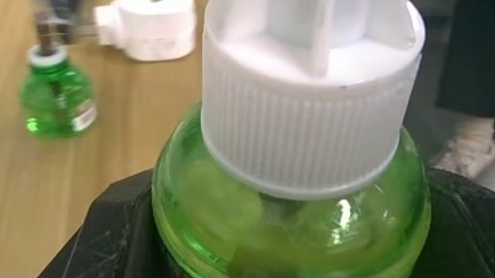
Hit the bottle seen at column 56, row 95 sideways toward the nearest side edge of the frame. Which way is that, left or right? Left
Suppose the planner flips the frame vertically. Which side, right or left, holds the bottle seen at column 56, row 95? Left
